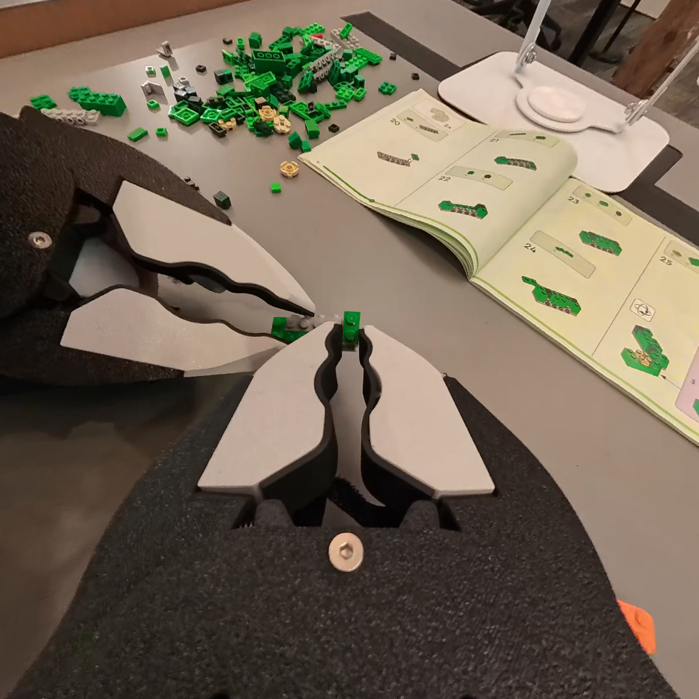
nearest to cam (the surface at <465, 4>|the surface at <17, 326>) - the surface at <17, 326>
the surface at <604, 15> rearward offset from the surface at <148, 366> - 109.7 cm
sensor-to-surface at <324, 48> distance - 34.5 cm
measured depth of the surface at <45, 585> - 13.4 cm
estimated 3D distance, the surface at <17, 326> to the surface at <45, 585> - 12.4 cm
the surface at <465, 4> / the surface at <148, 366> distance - 319.9 cm
